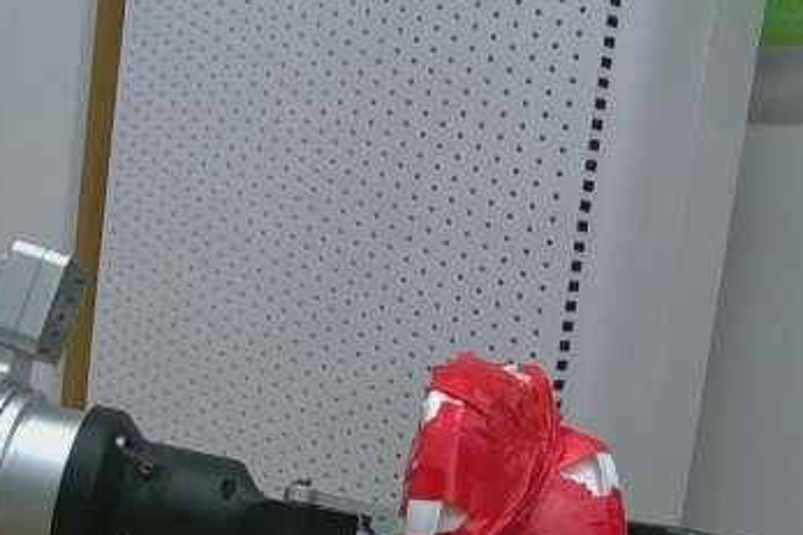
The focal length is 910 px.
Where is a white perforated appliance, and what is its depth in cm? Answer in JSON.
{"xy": [440, 42], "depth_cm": 69.9}
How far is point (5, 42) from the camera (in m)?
0.985
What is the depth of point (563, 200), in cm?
64.6
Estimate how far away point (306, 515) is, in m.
0.333
